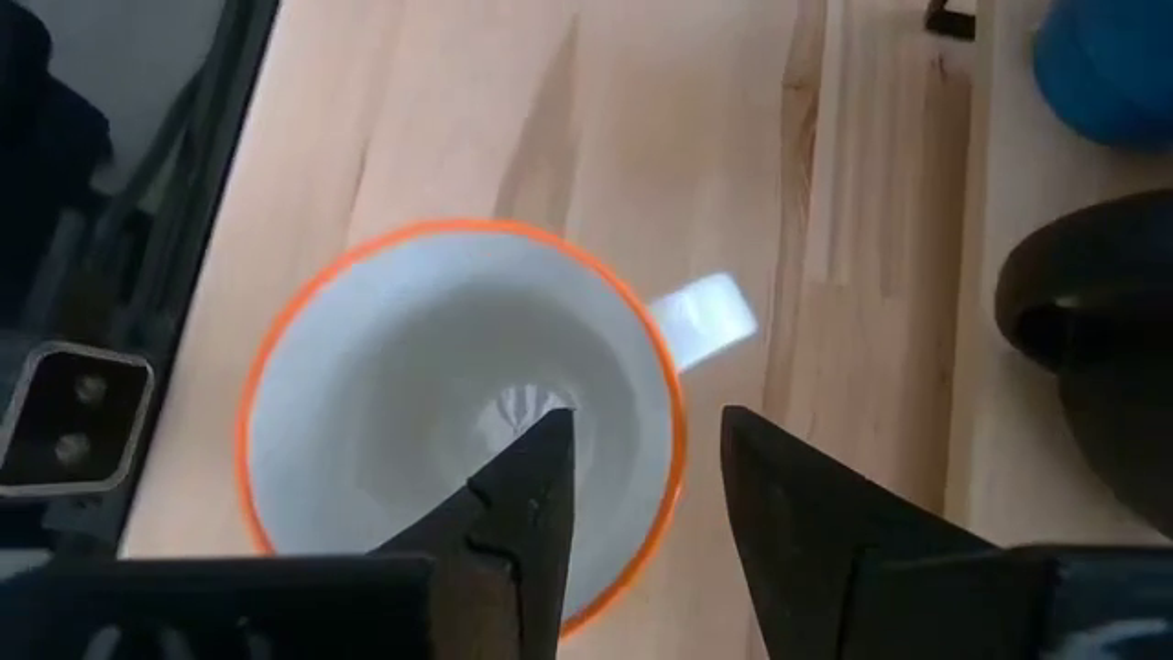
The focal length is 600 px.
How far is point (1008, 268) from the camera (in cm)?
14.4
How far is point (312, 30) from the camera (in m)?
0.24
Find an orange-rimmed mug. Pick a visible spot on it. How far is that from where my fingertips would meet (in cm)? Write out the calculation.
Where the fingertips would meet: at (651, 433), depth ≈ 10.9 cm
Orange-rimmed mug: at (466, 329), depth ≈ 13.7 cm
Ahead = object depth − fingertip depth = 13.7 − 10.9 = 2.8 cm
Right of the fingertips ≈ -4.0 cm
Down from the fingertips ≈ -1.9 cm
Distance = √(ahead² + right² + down²) = √(2.8² + (-4.0)² + (-1.9)²) = 5.2 cm
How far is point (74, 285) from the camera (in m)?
0.18
